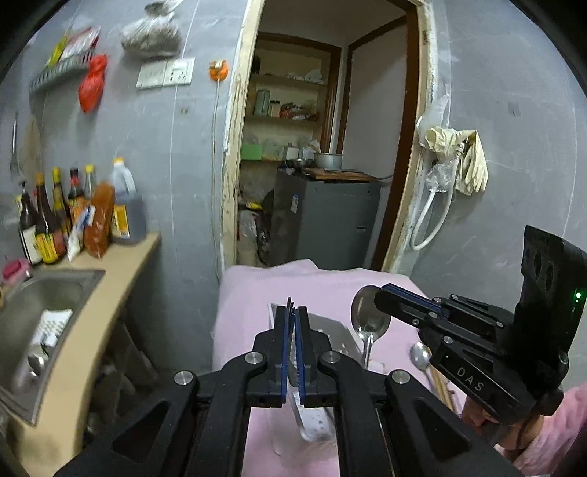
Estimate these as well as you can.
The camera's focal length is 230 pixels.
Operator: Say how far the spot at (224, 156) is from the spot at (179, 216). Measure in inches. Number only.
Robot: 9.0
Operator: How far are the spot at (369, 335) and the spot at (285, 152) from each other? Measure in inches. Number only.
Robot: 72.8
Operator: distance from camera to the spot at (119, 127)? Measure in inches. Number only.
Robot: 17.5
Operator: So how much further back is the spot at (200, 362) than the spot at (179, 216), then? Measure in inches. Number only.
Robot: 12.3
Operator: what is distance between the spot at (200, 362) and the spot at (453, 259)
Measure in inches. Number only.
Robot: 48.4
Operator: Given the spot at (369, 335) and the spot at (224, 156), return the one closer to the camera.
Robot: spot at (369, 335)
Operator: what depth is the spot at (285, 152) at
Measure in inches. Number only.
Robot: 69.6
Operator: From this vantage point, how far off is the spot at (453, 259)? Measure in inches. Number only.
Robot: 29.1
